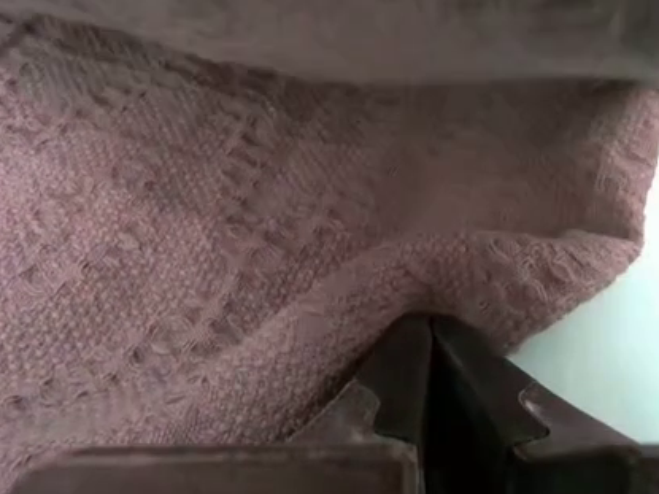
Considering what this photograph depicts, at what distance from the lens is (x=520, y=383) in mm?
72

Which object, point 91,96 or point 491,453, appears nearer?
point 491,453

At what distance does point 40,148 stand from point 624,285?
15.7cm

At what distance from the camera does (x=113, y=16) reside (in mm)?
152

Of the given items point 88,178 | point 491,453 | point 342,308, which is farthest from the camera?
point 88,178

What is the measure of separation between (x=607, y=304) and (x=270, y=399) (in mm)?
85

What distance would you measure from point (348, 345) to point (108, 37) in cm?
12.0

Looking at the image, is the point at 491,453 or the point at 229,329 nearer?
the point at 491,453

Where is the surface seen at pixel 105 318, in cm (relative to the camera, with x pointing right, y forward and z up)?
(-4.9, 11.8, -1.6)

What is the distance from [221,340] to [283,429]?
26 millimetres

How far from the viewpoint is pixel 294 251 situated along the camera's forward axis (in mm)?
123

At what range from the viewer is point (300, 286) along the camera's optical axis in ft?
0.390

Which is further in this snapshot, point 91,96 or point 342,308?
point 91,96

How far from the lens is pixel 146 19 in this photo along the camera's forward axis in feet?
0.493

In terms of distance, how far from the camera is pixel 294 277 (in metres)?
0.120

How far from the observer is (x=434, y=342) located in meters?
0.090

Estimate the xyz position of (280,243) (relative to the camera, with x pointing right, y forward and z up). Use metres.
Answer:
(-0.011, 0.125, 0.001)

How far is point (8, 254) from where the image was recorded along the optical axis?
0.126 m

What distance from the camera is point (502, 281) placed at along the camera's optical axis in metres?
0.100

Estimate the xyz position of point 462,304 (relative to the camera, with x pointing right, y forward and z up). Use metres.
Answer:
(0.027, 0.100, -0.011)

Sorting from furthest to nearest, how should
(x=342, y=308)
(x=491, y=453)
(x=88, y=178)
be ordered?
(x=88, y=178) > (x=342, y=308) > (x=491, y=453)

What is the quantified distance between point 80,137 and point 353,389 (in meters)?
0.114

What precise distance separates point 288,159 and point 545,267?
7.1 centimetres
